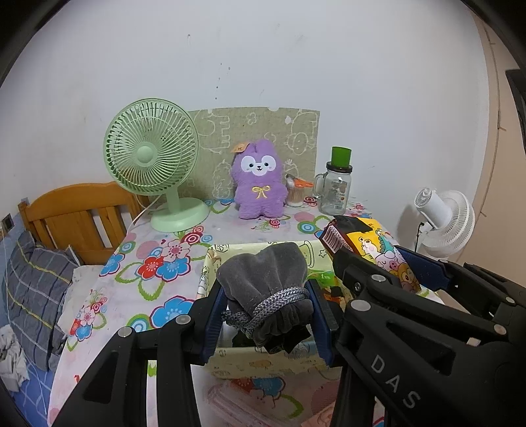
Pushing it away from the image centre, which direction does the green fan go: left or right? -> Left.
To bring the green fan to the middle of the view, should the viewport pan right or left? -> Left.
If a scanner read this picture from top to bottom, which of the purple plush toy or the grey drawstring pouch would get scanned last? -> The grey drawstring pouch.
If a depth image from this camera shows near things brighter, would the grey drawstring pouch appear brighter than the purple plush toy? -> Yes.
Compared with the purple plush toy, is the grey drawstring pouch the object that calls for a wider grip from the robot hand? -> No.
When rendering a z-buffer whose values increase with distance from the camera, which has the larger value, the purple plush toy or the grey drawstring pouch? -> The purple plush toy.
